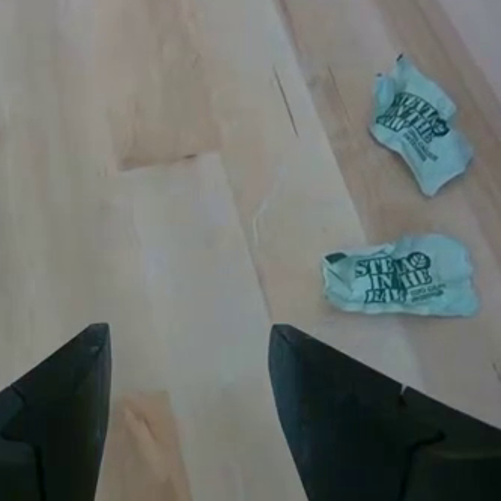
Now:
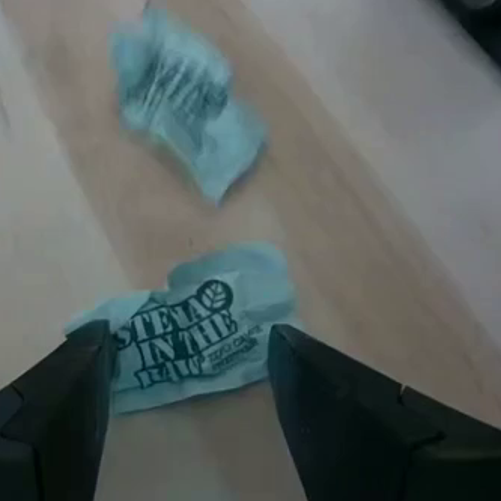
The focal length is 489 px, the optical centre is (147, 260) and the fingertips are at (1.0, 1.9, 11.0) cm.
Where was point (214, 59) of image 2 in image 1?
[443, 101]
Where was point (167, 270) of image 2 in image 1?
[394, 235]
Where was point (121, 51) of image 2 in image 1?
[379, 93]
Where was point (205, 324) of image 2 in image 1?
[410, 274]
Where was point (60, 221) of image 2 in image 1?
[327, 196]
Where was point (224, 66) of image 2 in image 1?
[449, 106]
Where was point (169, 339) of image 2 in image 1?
[390, 276]
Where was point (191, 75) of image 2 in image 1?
[425, 114]
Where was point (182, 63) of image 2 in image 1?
[419, 105]
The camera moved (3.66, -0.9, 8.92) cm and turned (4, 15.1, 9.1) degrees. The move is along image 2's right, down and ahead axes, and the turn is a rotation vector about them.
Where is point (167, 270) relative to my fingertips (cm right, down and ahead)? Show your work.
In image 1: (394, 235)
Lens distortion: small
Corrected for the turn = (394, 235) rotated by (-4, -15.1, -9.1) degrees = (245, 244)
Shift in x = 245 - 167 = 78 px
Pixels from centre = 245 - 147 = 98 px
Depth = (focal length * move right - pixels from centre * move ahead) / shift = (489 * 3.66 - 98 * 8.92) / 78 = (1789.74 - 874.16) / 78 = 915.58 / 78 = 11.7 cm
Right of the camera = (x - centre x) * depth / focal length = (167 - 147) * 11.7 / 489 = 0.5 cm
Down from the camera = (y - centre y) * depth / focal length = (270 - 260) * 11.7 / 489 = 0.2 cm
Offset = (right, down, depth) - fingertips = (0.5, 0.2, 11.7) - (1.0, 1.9, 11.0) = (-0.5, -1.7, 0.7) cm
Would the fingertips close on that exact spot? maybe
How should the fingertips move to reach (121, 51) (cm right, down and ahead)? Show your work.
In image 1: (379, 93)
Lens distortion: small
Corrected for the turn = (379, 93) rotated by (-4, -15.1, -9.1) degrees = (210, 120)
Shift in x = 210 - 121 = 89 px
Pixels from centre = 210 - 147 = 63 px
Depth = (focal length * move right - pixels from centre * move ahead) / shift = (489 * 3.66 - 63 * 8.92) / 89 = (1789.74 - 561.96) / 89 = 1227.78 / 89 = 13.8 cm
Right of the camera = (x - centre x) * depth / focal length = (121 - 147) * 13.8 / 489 = -0.7 cm
Down from the camera = (y - centre y) * depth / focal length = (51 - 260) * 13.8 / 489 = -5.9 cm
Offset = (right, down, depth) - fingertips = (-0.7, -5.9, 13.8) - (1.0, 1.9, 11.0) = (-1.7, -7.8, 2.8) cm
Would the fingertips close on that exact spot? no
